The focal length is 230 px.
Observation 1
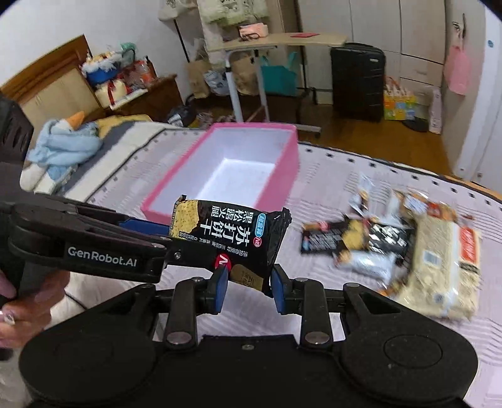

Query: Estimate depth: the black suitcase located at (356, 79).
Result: The camera is 118.2 centimeters from the black suitcase located at (356, 79).
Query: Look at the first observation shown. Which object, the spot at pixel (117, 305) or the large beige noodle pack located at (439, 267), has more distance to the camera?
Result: The large beige noodle pack located at (439, 267) is the more distant one.
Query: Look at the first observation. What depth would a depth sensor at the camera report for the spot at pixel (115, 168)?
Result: Maybe 73.5 centimeters.
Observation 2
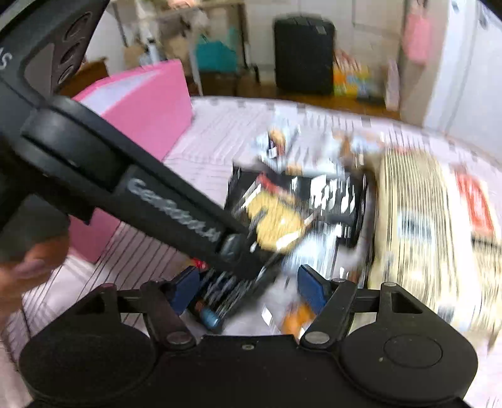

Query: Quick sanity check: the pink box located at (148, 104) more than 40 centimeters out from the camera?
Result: No.
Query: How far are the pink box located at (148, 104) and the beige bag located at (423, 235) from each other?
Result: Approximately 30.1 centimeters.
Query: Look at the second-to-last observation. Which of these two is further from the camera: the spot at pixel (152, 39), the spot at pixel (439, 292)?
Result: The more distant is the spot at pixel (152, 39).
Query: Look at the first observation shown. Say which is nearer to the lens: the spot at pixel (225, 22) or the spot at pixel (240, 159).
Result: Closer: the spot at pixel (240, 159)
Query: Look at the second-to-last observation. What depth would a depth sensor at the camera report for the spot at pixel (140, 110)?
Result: The camera is 111.8 centimeters from the spot at pixel (140, 110).
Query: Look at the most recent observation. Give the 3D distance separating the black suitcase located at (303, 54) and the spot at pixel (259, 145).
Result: The distance is about 126.2 centimeters.
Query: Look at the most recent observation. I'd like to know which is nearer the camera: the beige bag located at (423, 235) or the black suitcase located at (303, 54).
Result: The nearer one is the beige bag.
